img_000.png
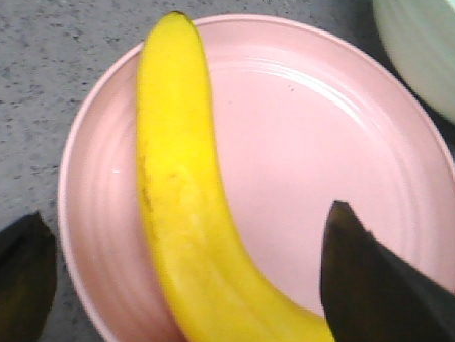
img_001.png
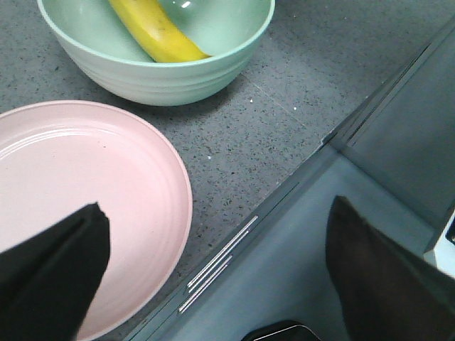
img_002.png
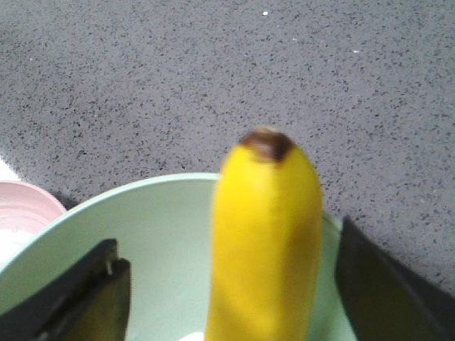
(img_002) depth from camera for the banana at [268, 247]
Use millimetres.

~112 mm.

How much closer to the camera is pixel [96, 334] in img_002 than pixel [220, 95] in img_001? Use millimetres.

283 mm.

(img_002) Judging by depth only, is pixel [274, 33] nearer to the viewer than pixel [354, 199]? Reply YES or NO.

NO.

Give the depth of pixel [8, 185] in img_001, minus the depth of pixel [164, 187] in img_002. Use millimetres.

102 mm.

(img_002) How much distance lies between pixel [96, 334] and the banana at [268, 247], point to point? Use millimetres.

~49 mm.

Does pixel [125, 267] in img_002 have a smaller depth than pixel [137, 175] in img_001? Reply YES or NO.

YES.

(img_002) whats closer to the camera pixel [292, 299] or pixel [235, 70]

Pixel [292, 299].

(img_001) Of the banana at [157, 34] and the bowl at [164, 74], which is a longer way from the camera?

The banana.

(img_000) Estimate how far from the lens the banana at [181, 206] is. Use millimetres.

~203 mm.

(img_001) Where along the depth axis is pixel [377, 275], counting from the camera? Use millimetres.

~83 mm.

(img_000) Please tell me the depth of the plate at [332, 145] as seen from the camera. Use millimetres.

~280 mm.

